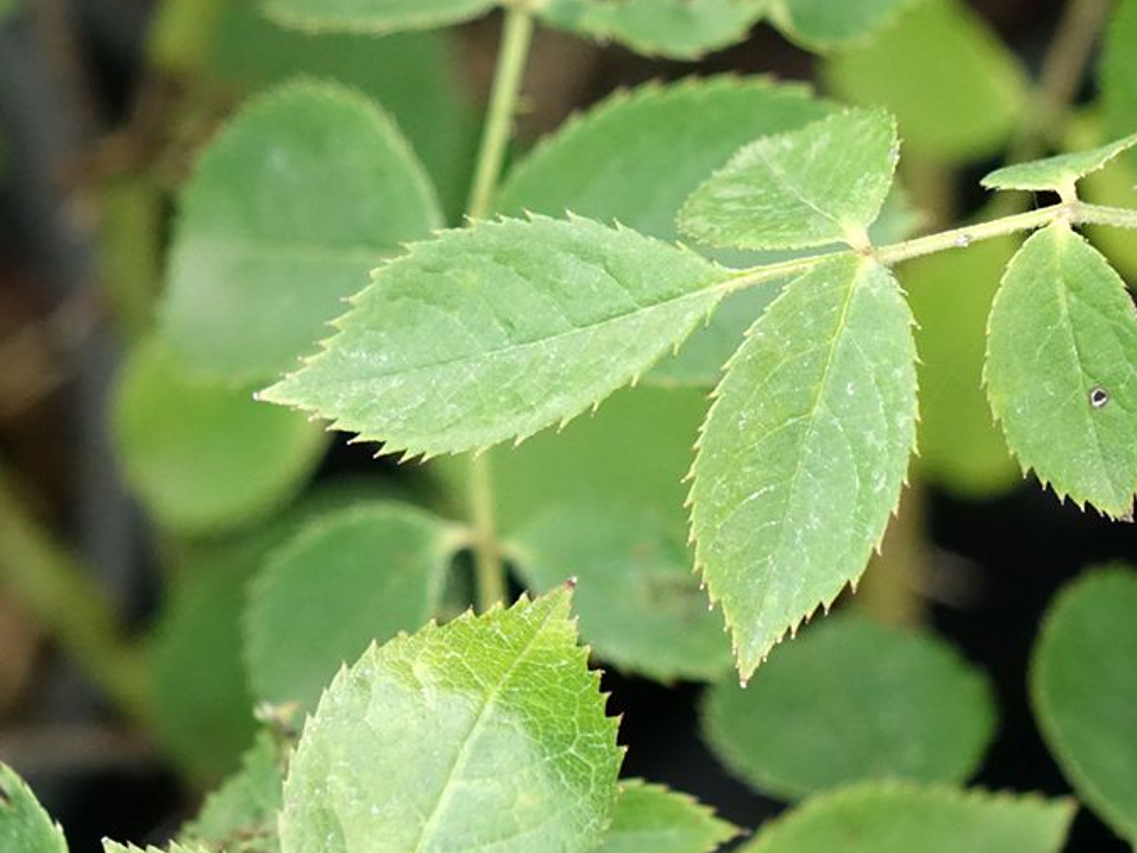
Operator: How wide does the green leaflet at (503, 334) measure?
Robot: Roughly 18 mm
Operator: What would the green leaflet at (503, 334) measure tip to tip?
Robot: Roughly 40 mm
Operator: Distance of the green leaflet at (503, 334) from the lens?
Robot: Roughly 215 mm
